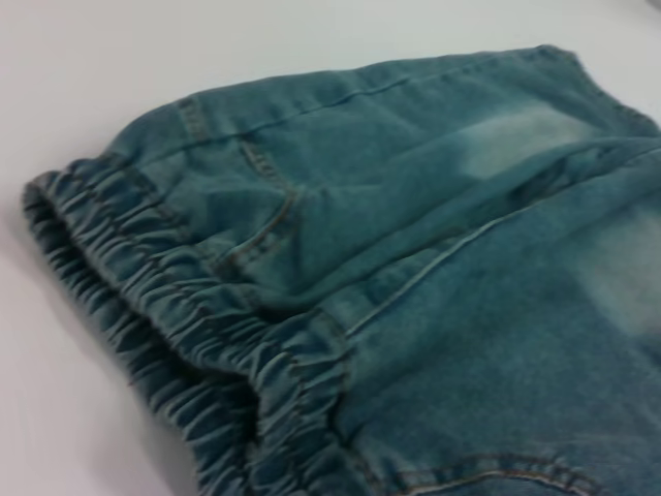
Out of the spot at pixel (435,209) and the spot at pixel (175,468), which is closer in?
The spot at pixel (175,468).
How distant is the spot at pixel (435,209) from the spot at pixel (359,311)? Report lengths in meters.
0.099 meters.
Is it the case that the spot at pixel (359,311) is closer to the camera than the spot at pixel (328,57)? Return a boolean.
True
From the camera's point of view, is the spot at pixel (506,208) more than 0.2 meters away? Return a boolean.
True
please estimate depth for the spot at pixel (344,189)
Report lengths in meters.
0.324 meters.
